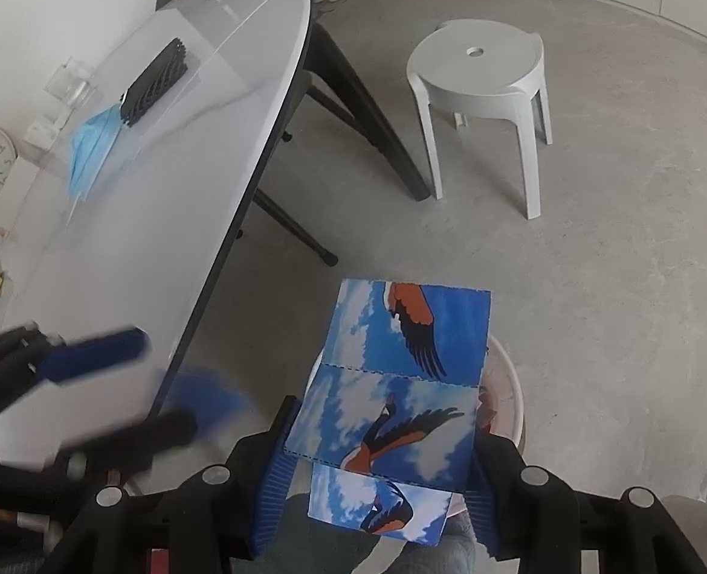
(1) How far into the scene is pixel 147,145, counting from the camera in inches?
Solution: About 14.4 in.
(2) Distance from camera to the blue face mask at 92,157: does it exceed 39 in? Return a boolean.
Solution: False
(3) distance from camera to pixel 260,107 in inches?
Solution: About 11.5 in from the camera.
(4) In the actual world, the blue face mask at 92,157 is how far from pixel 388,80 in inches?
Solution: I get 46.4 in.
